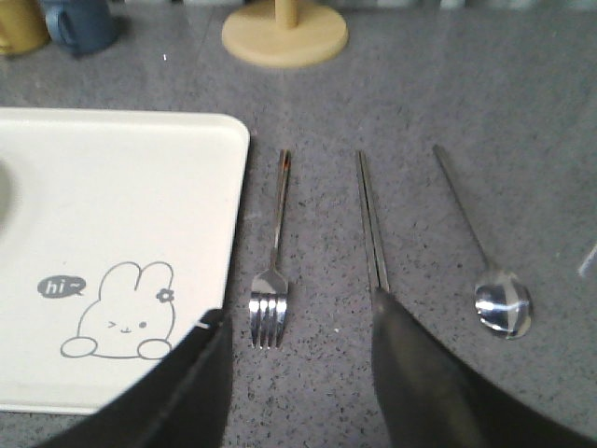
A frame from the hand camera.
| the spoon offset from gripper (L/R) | 13 cm right. |
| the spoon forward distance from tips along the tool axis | 17 cm. |
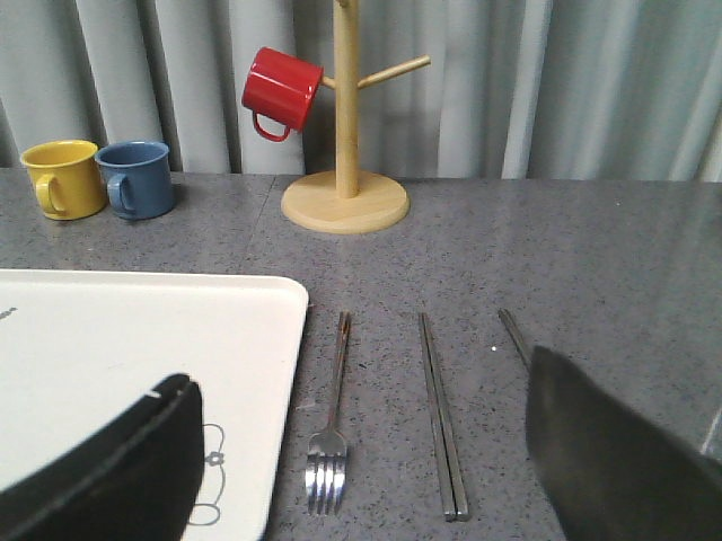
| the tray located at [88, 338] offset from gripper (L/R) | 21 cm left. |
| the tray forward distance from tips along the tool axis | 29 cm. |
